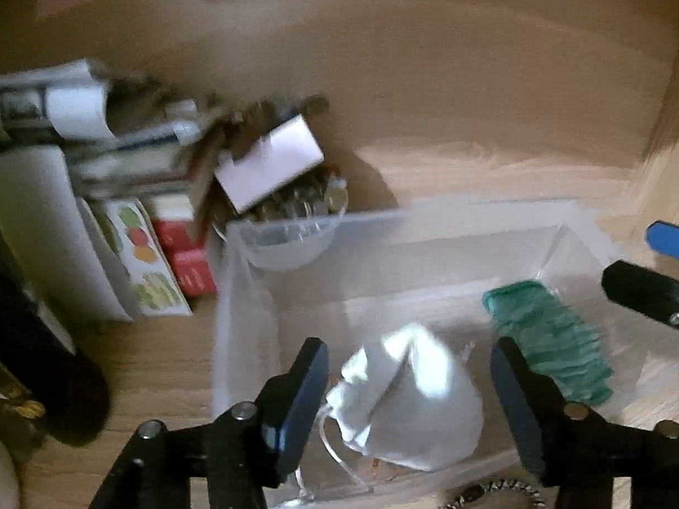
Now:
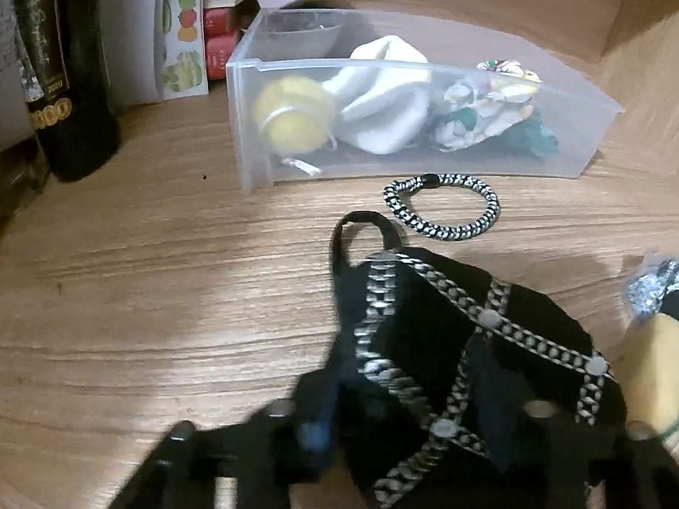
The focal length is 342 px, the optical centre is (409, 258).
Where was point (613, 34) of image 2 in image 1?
[657, 132]
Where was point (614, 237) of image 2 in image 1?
hidden
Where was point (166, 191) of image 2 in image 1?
hidden
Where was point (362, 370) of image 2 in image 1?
out of view
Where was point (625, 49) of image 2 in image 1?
[672, 152]
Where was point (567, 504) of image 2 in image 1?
on the gripper
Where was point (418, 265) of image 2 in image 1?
out of view
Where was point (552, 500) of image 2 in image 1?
on the gripper
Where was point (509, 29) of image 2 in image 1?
[546, 152]
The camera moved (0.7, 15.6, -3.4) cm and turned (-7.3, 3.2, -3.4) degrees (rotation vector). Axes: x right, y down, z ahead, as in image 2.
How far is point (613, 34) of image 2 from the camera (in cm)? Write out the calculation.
Match in image 1: (657, 132)
Lens distortion: too large to triangulate
Depth by eye ≈ 38.0 cm
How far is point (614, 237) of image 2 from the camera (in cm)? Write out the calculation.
Match in image 1: hidden, so can't triangulate
Depth by eye ≈ 21.3 cm
